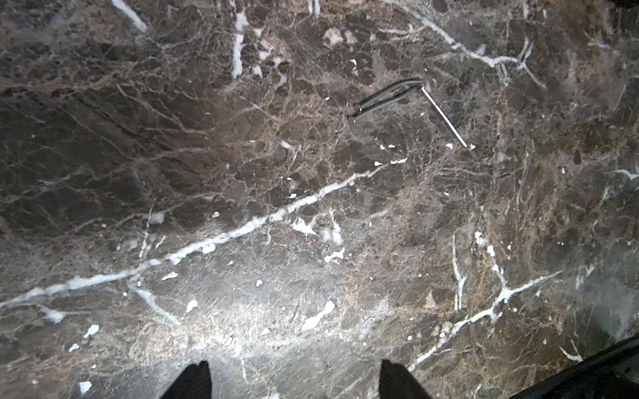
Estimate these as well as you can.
Check if the spot at [127, 250] is closer to camera than the spot at [229, 49]. yes
Check if the spot at [202, 62] is closer to camera than the spot at [632, 16]. yes
Check if the spot at [40, 31] is closer to camera than the spot at [604, 212]. yes
Please give distance of the spot at [127, 250] from the spot at [138, 233]. (in metres) Round it. Number only. 0.01
